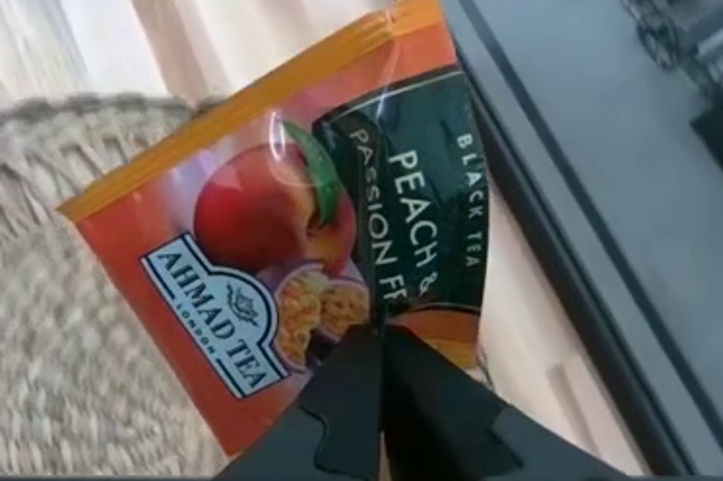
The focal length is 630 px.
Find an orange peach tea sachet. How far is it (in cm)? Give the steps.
Pixel: (287, 227)
Opposite edges: (161, 350), (482, 150)
Size in the image = sqrt((482 - 161)**2 + (350 - 150)**2) = 378 px
True size ~ 6.8 cm
Distance = focal length * true size / size in the image = 630 * 6.8 / 378 = 11.3 cm
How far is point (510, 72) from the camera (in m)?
2.082
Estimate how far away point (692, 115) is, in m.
2.479
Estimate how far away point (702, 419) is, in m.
1.749
